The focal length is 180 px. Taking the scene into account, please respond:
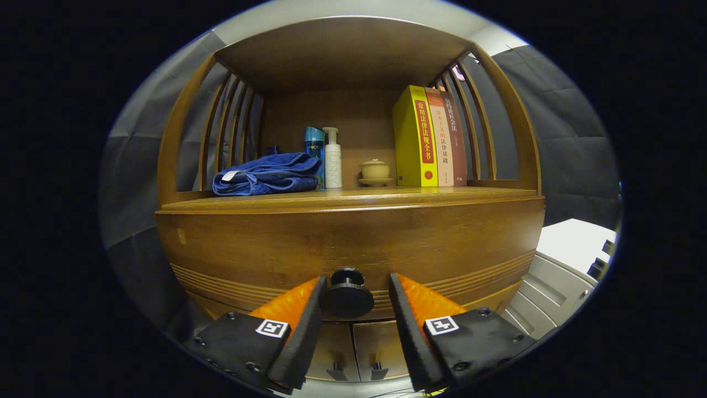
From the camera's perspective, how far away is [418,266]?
0.17 meters

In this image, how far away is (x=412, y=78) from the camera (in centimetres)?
42.8

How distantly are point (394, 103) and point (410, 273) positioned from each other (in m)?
0.61

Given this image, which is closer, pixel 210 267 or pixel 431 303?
pixel 431 303

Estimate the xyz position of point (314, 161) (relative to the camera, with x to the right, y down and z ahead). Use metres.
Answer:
(-0.094, -0.110, 0.366)

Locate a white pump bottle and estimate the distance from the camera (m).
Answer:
(332, 160), 0.484 m

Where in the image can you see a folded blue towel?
(268, 174)

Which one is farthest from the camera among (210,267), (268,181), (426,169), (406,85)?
(406,85)

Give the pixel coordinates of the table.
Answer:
[353, 200]

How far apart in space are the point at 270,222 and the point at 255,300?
0.368 feet

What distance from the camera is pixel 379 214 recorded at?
16.0 centimetres

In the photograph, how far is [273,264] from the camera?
158 millimetres

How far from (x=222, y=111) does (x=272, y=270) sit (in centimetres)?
43.2

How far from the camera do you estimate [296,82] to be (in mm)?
425

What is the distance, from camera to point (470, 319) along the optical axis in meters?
0.06

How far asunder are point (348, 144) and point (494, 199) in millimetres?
464

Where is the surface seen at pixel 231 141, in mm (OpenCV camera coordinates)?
(-325, -191, 350)

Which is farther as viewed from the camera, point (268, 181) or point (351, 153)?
point (351, 153)

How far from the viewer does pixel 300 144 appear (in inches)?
20.85

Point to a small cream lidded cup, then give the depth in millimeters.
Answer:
(375, 169), 457 millimeters

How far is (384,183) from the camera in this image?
475 millimetres

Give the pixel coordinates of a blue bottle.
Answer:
[314, 145]
